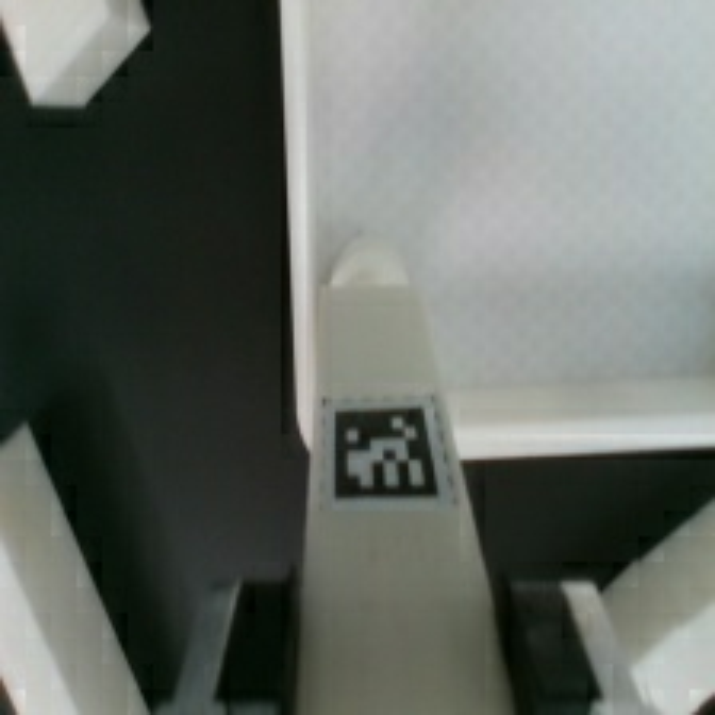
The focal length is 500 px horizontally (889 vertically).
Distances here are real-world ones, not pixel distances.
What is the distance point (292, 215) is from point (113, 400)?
8.7cm

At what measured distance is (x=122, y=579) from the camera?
8.51 inches

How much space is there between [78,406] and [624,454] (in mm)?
222

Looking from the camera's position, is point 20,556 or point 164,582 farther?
point 164,582

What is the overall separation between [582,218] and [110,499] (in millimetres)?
200

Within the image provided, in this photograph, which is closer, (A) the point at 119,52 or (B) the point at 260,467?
(A) the point at 119,52

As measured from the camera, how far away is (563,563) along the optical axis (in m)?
0.213

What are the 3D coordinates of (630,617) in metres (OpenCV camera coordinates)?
(0.105, 0.059, 0.199)

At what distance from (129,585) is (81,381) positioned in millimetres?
53

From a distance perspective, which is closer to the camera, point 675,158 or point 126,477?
point 675,158

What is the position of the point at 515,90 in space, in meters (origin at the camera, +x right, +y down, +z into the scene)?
(0.056, -0.054, 0.186)

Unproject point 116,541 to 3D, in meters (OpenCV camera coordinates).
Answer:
(-0.104, 0.045, 0.214)

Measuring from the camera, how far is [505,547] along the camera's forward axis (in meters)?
0.212

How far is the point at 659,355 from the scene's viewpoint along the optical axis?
199mm

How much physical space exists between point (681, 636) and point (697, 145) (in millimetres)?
102

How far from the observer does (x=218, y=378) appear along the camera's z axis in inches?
8.02

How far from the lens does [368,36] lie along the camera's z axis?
0.184 metres

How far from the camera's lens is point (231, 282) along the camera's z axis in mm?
198

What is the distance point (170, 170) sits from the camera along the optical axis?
0.193 m

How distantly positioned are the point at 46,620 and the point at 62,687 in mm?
15

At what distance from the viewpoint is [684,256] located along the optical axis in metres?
0.193
